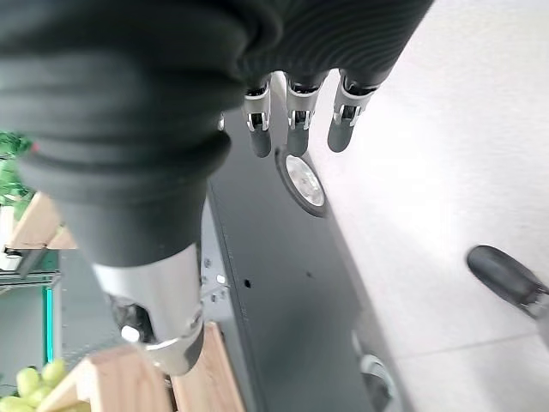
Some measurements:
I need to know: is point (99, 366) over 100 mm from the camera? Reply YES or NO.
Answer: YES
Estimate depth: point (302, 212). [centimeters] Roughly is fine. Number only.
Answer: 56
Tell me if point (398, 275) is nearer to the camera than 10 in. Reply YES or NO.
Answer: NO
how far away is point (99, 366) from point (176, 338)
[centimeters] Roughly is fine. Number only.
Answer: 17
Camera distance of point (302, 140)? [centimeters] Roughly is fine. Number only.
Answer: 19
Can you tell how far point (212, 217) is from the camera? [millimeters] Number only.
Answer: 347
